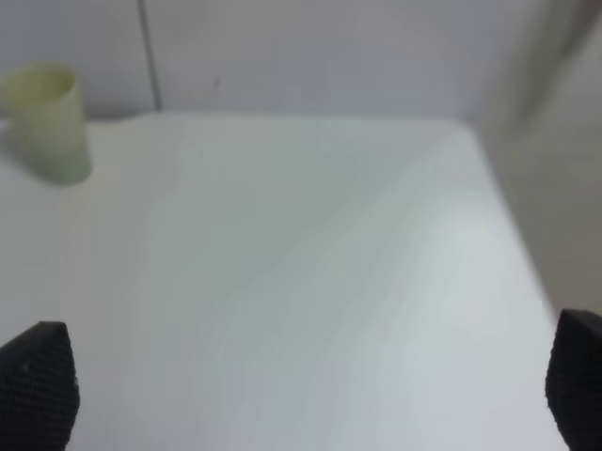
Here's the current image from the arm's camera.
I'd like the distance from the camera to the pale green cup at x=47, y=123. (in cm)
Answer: 51.4
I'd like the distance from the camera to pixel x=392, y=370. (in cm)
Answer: 46.9
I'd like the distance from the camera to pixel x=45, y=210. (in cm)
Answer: 57.5
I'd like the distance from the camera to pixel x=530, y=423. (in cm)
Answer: 44.2
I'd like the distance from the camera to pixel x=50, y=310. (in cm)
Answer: 48.7
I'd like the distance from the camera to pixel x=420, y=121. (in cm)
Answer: 75.0
